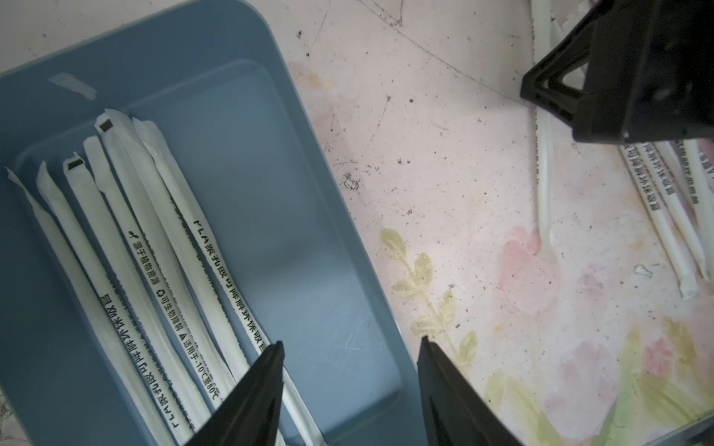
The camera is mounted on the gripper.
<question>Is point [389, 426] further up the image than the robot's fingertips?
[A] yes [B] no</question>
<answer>B</answer>
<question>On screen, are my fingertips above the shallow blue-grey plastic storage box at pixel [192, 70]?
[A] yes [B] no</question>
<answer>B</answer>
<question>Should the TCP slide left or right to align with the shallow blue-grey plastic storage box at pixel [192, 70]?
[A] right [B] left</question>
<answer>B</answer>
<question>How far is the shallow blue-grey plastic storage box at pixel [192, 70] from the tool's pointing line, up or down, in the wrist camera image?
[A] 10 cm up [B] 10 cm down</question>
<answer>A</answer>
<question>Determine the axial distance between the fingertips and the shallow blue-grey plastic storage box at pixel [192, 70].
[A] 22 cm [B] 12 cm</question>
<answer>B</answer>
